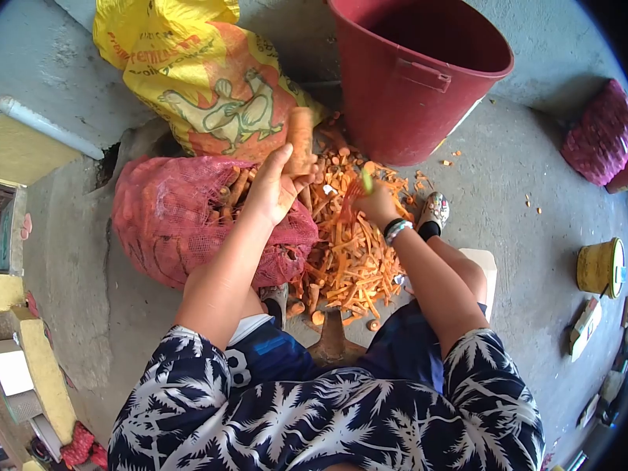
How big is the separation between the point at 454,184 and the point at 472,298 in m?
0.659

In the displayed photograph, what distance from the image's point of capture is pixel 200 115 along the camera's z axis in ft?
1.912

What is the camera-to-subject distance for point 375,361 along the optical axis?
0.386 m

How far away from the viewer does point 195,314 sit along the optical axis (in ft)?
0.864

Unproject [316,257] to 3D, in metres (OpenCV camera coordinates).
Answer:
(0.009, 0.070, 0.760)

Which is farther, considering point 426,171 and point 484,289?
point 426,171

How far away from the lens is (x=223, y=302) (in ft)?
0.923

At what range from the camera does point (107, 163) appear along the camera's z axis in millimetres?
1089

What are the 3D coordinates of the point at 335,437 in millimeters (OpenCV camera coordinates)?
(24, 177, 157)

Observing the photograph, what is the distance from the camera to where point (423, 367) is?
319 millimetres

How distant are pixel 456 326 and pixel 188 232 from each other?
658 millimetres

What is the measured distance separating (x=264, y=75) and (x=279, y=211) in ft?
1.718

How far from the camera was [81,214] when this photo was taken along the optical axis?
36.25 inches

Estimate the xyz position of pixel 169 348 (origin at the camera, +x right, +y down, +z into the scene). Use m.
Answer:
(-0.159, 0.128, 0.212)

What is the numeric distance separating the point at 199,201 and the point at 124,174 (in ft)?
1.232

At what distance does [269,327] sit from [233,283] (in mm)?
128

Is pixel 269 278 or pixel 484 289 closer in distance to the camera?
pixel 484 289

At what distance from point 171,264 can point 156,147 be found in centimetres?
73.8

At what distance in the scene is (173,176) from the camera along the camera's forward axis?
641 mm

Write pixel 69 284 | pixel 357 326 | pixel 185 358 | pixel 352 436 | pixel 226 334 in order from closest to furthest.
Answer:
pixel 352 436, pixel 185 358, pixel 226 334, pixel 357 326, pixel 69 284

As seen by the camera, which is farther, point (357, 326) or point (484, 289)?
point (357, 326)

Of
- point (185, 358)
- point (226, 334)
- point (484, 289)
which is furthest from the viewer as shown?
point (484, 289)

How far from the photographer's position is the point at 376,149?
748 millimetres
